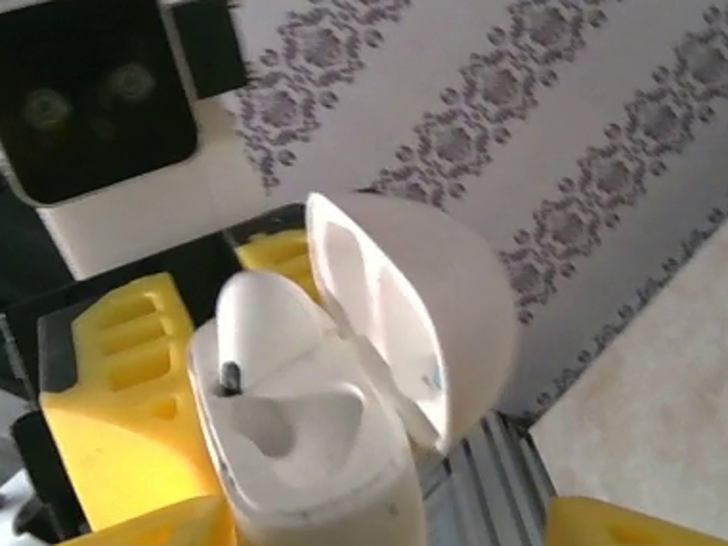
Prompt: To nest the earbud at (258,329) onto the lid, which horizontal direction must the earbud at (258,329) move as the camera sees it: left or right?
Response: right

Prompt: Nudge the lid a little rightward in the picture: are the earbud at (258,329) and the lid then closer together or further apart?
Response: further apart

